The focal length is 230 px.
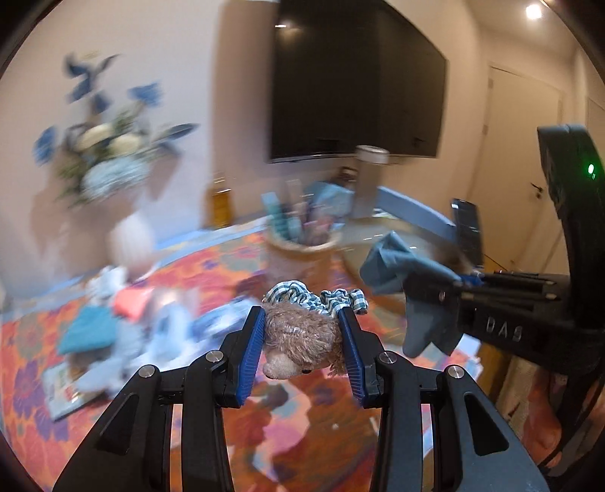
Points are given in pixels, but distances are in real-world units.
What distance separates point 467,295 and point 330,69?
522 mm

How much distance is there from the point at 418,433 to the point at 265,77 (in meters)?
0.58

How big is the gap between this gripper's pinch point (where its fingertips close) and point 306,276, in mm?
142

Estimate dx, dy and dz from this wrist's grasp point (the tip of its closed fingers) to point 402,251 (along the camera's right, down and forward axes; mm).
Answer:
(78, -35, 34)

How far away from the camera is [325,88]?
416 mm

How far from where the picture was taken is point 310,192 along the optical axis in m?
0.66

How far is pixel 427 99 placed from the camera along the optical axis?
676mm

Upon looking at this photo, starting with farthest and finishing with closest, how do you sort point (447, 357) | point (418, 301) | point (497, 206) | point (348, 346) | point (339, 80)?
point (497, 206)
point (339, 80)
point (447, 357)
point (418, 301)
point (348, 346)

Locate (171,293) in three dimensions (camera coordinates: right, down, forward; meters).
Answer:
(-0.178, 0.057, 0.283)

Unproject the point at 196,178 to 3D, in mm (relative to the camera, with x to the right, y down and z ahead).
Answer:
(-222, -160, 448)

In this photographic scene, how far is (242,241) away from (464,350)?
17.47 inches

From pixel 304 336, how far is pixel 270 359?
0.02 m

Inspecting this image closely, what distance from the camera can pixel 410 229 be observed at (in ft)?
1.52

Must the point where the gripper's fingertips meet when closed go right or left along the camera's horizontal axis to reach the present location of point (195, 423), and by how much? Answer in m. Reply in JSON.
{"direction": "left", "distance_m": 0.027}

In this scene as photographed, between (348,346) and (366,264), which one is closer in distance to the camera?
(348,346)

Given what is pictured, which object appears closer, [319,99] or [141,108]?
[141,108]

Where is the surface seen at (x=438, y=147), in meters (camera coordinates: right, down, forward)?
(0.681, -0.519, 0.915)

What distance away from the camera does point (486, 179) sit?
5.788ft

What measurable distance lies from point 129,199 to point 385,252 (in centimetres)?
37.4

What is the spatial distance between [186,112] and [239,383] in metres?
0.47

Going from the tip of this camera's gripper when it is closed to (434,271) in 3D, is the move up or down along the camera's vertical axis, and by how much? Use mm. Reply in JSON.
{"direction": "up", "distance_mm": 22}

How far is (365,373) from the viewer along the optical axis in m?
0.07

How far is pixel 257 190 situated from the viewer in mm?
566

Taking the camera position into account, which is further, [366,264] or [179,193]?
[179,193]

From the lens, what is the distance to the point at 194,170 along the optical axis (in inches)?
17.17

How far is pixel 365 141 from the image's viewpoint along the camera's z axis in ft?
1.90

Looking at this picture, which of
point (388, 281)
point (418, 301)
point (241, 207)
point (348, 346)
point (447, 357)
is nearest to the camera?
point (348, 346)
